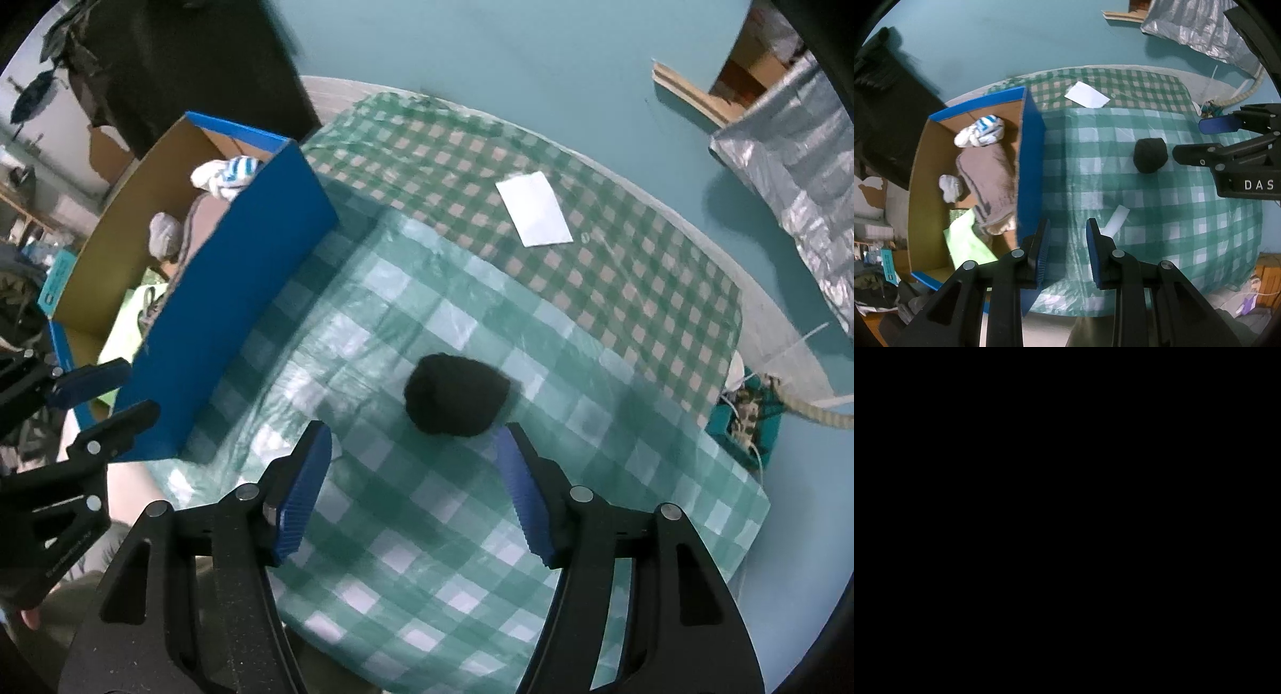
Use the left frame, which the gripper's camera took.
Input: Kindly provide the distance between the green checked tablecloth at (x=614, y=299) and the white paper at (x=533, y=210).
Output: Approximately 25.1 cm.
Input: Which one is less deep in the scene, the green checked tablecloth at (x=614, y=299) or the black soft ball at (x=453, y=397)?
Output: The black soft ball.
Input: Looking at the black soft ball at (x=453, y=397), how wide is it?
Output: Approximately 7.2 cm.
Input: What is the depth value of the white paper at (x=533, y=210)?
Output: Approximately 61.9 cm.
